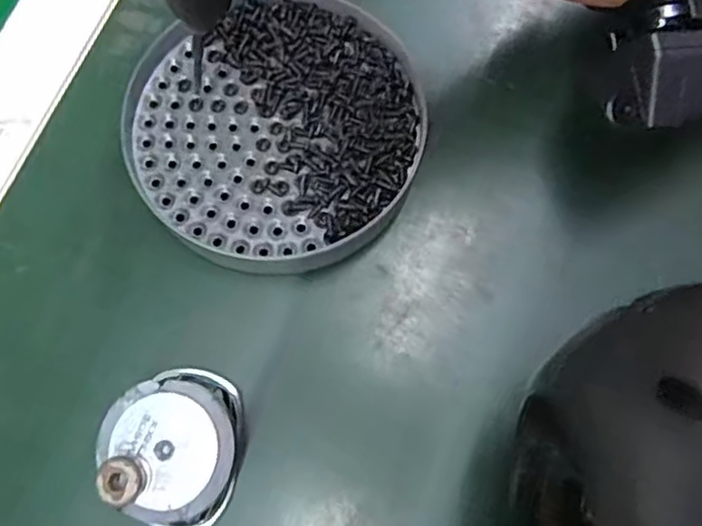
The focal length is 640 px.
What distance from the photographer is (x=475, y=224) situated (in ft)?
0.84

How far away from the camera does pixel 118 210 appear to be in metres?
0.25

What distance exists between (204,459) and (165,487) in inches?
0.57

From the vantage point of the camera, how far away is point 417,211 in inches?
9.96

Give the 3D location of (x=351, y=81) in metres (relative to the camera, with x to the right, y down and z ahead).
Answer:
(-0.001, -0.072, 0.252)

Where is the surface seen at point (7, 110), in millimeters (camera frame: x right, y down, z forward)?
(-144, -64, 258)

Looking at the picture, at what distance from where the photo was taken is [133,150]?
24.4 cm

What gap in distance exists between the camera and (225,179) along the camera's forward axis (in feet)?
0.80

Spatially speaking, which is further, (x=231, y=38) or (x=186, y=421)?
(x=231, y=38)

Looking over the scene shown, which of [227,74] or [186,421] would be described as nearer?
[186,421]

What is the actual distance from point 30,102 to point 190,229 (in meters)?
0.09

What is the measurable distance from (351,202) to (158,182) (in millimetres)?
75

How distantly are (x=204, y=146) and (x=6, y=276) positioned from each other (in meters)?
0.09

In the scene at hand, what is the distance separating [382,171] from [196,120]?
0.08 metres

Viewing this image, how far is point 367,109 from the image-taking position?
0.25 m

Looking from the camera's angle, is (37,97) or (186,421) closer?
(186,421)

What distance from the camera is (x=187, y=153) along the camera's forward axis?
24.5 cm

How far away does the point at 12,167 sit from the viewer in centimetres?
25.4

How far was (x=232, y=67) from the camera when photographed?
25.6 cm

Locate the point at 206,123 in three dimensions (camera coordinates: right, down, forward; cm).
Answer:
(-5.8, -5.5, 25.0)
